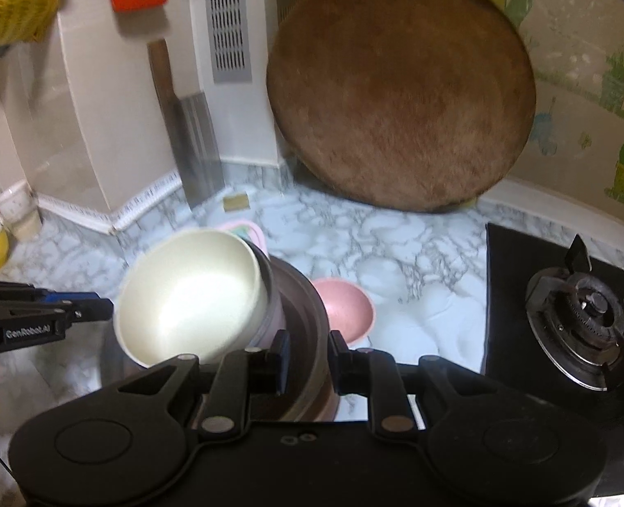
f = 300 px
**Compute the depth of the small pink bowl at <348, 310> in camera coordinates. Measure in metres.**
0.278 m

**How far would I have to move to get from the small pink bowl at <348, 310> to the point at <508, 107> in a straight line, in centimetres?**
33.9 cm

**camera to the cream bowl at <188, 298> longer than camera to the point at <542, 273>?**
no

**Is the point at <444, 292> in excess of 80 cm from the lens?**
no

